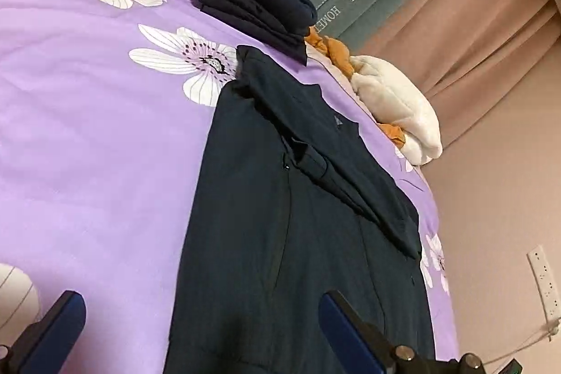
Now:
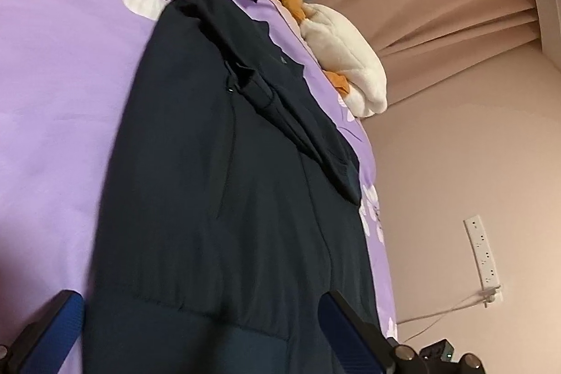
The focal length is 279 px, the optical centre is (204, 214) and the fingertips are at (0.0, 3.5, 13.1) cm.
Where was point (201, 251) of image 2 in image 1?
[259, 316]
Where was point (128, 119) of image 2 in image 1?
[197, 210]
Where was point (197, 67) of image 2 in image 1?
[255, 150]
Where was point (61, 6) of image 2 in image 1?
[129, 102]
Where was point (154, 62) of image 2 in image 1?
[216, 151]
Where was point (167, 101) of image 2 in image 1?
[230, 188]
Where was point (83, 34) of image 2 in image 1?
[152, 130]
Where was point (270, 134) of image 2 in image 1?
[327, 202]
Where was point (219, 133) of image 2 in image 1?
[277, 212]
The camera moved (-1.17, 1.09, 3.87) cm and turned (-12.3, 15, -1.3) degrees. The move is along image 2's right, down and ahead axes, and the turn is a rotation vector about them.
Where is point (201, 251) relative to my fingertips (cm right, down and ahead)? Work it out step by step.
In image 1: (259, 316)
Lens distortion: too large to triangulate
Estimated depth ≈ 17.5 cm
Right of the camera = (x - centre x) · depth / focal length = (201 - 204) · 17.5 / 279 = -0.2 cm
Down from the camera = (y - centre y) · depth / focal length = (251 - 214) · 17.5 / 279 = 2.3 cm
Offset = (right, down, depth) - fingertips = (-0.2, 2.3, 17.5) - (0.0, 3.5, 13.1) = (-0.2, -1.2, 4.4) cm
Between the fingers? no
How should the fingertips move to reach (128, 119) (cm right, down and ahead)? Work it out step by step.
In image 1: (197, 210)
Lens distortion: too large to triangulate
Estimated depth ≈ 17.0 cm
Right of the camera ≈ -5.0 cm
Down from the camera ≈ -6.2 cm
Offset = (right, down, depth) - fingertips = (-5.0, -6.2, 17.0) - (0.0, 3.5, 13.1) = (-5.0, -9.7, 3.9) cm
Between the fingers? no
